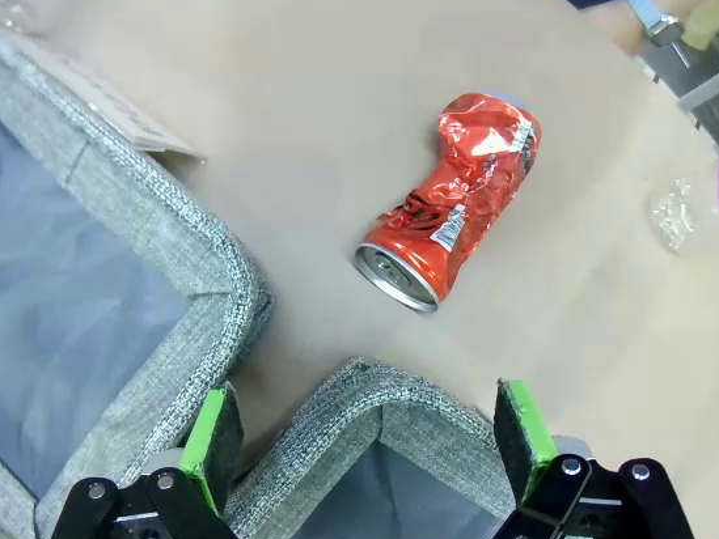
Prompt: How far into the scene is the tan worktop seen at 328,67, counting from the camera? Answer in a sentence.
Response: Relative to the camera, the tan worktop seen at 328,67 sits at a depth of 10.9 inches.

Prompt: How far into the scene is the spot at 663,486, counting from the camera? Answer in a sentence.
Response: Relative to the camera, the spot at 663,486 sits at a depth of 3.1 inches.

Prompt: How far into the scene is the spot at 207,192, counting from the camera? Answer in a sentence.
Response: Relative to the camera, the spot at 207,192 sits at a depth of 10.1 inches.

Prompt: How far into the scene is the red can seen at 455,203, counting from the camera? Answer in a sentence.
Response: Relative to the camera, the red can seen at 455,203 sits at a depth of 9.3 inches.

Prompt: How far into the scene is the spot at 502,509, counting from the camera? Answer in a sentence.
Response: Relative to the camera, the spot at 502,509 sits at a depth of 9.6 inches.

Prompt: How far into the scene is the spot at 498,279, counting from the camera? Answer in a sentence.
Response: Relative to the camera, the spot at 498,279 sits at a depth of 10.8 inches.

